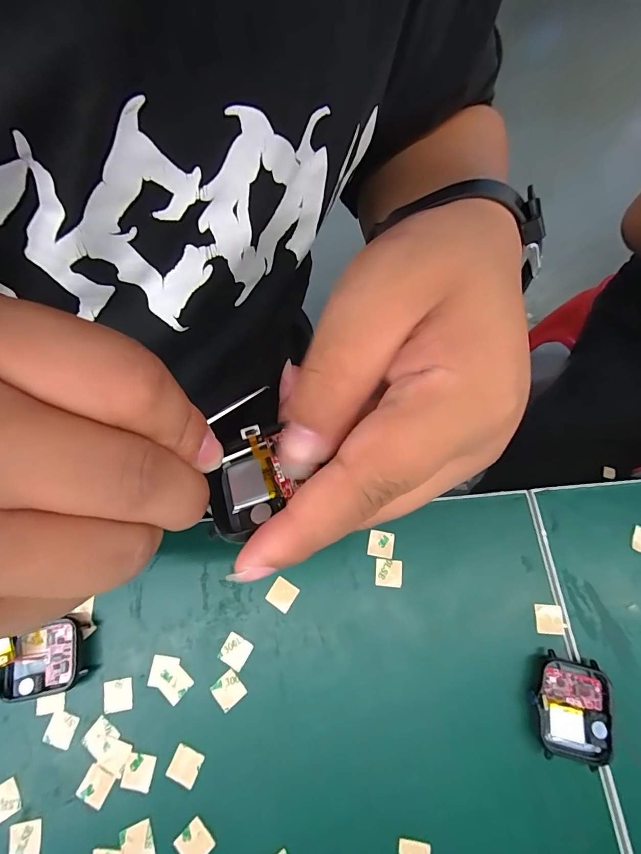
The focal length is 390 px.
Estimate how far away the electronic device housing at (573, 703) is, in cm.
20.7
